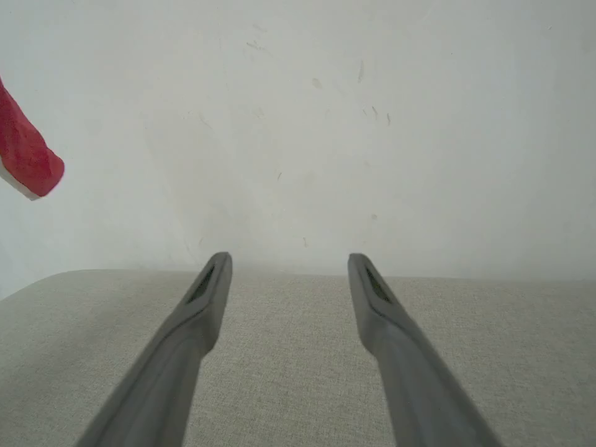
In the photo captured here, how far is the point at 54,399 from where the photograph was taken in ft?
0.887

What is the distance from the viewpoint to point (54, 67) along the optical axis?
21.91 inches

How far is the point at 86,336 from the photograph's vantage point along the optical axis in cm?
35.6

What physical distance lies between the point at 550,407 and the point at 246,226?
48.9 centimetres

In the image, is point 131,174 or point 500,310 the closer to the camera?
point 500,310

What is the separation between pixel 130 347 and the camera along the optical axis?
324 millimetres

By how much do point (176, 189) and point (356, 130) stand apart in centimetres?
36.4

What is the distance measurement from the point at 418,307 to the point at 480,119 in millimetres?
268

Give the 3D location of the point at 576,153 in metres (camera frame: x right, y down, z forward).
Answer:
(0.366, -0.092, 0.399)

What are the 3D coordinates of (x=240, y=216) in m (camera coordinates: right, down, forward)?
(-0.111, -0.013, 0.586)

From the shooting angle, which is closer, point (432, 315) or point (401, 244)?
point (432, 315)

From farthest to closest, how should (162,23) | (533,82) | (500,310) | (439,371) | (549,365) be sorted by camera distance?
(162,23) → (533,82) → (500,310) → (549,365) → (439,371)

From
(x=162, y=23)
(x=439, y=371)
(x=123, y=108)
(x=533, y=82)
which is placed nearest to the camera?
(x=439, y=371)

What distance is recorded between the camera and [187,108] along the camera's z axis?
52.0 centimetres

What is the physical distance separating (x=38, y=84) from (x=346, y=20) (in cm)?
61.3

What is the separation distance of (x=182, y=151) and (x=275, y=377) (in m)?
0.440

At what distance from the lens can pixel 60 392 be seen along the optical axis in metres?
0.276

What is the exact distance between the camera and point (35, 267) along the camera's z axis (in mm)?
860

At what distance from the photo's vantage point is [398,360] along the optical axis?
0.070 m

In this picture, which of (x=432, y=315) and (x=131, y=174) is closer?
(x=432, y=315)

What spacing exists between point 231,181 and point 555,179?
49.5 cm

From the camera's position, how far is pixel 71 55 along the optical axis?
53.7cm

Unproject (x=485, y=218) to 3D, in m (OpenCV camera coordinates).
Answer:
(0.283, -0.008, 0.467)
